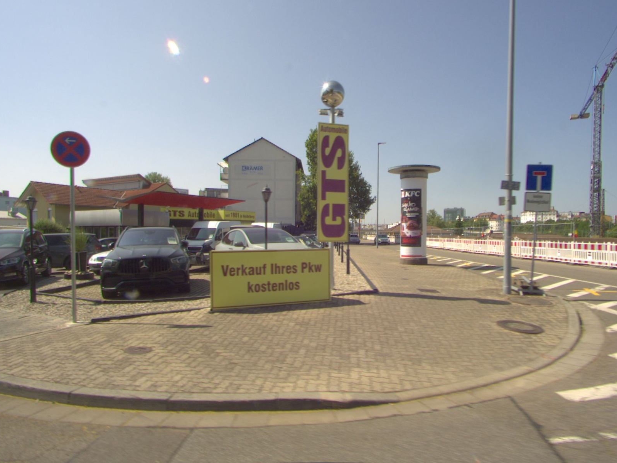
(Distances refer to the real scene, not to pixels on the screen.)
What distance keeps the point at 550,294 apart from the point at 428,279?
11.1 ft

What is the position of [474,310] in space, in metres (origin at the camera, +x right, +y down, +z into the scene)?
(3.21, 1.47, 7.16)

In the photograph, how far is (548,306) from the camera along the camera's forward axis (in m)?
7.56

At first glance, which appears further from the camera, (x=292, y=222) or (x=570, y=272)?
(x=292, y=222)

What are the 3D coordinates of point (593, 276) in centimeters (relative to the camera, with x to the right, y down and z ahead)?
(1029, 157, 1327)

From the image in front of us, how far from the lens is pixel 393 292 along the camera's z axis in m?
8.69

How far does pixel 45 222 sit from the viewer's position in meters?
33.7

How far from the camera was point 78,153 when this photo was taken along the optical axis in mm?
6677

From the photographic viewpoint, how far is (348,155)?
28.7ft

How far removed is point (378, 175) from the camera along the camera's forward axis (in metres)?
37.4

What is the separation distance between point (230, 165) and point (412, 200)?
4430 cm

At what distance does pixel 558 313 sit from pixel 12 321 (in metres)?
10.00

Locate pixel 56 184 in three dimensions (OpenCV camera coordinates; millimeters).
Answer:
(-26676, -4809, 41284)

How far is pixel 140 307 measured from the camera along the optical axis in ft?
24.9

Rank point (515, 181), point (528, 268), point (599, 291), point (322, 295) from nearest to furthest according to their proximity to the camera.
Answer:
point (322, 295)
point (515, 181)
point (599, 291)
point (528, 268)

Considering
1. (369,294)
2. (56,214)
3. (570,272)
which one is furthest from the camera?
(56,214)

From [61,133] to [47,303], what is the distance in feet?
12.2

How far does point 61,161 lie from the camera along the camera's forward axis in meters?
6.61

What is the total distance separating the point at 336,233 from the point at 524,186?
15.0ft

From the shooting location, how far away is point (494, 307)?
24.1 ft

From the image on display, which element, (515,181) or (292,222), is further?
(292,222)

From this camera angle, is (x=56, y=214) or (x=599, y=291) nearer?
(x=599, y=291)

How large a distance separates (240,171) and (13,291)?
48606 millimetres
